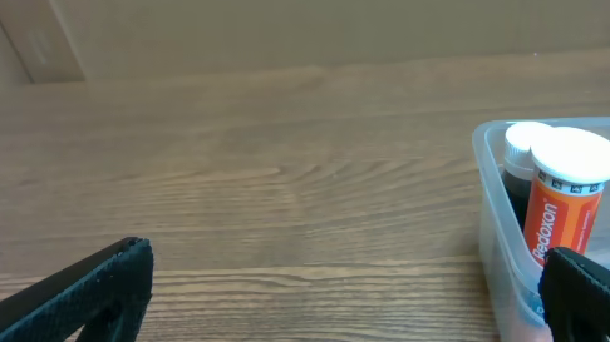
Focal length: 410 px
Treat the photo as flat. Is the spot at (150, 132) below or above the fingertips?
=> Above.
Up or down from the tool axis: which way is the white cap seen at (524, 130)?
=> Down.
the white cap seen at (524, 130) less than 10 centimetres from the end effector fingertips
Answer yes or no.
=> No.
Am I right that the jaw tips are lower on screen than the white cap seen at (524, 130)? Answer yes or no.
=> Yes.
